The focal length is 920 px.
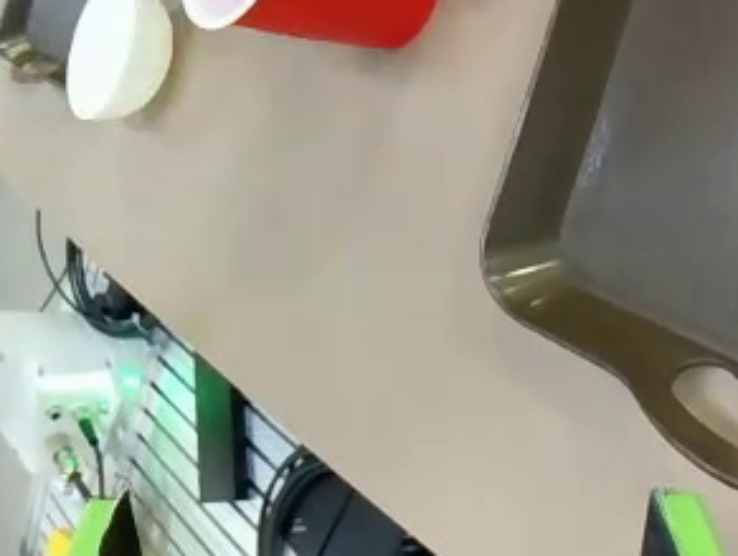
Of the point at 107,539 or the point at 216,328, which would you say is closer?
the point at 107,539

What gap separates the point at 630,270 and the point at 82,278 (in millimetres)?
766

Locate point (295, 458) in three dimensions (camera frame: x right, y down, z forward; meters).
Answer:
(-0.058, 0.143, 0.721)

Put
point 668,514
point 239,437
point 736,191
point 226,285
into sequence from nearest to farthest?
point 668,514, point 736,191, point 226,285, point 239,437

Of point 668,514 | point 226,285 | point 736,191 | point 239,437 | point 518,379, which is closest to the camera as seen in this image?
point 668,514

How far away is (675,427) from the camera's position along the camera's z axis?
11.87 inches

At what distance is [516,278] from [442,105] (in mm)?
113

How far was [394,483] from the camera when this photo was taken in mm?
450

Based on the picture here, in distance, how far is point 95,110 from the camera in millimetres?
678

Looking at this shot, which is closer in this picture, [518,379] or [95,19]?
[518,379]

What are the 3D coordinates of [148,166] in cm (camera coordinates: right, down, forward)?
(-16.8, -8.4, 68.6)

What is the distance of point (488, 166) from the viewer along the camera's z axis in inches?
16.62

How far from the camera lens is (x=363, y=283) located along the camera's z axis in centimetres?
48.2

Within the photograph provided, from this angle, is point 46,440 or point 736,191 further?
point 46,440

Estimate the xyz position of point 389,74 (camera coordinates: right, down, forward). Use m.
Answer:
(0.011, -0.108, 0.481)

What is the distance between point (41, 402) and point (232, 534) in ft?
0.88

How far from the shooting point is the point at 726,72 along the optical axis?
12.94 inches

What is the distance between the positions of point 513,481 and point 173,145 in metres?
0.38

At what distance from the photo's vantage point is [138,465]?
3.111 ft

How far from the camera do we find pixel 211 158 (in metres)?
0.61

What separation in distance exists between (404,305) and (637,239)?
0.14 meters

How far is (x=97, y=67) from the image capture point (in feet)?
2.23

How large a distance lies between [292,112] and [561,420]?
10.39 inches
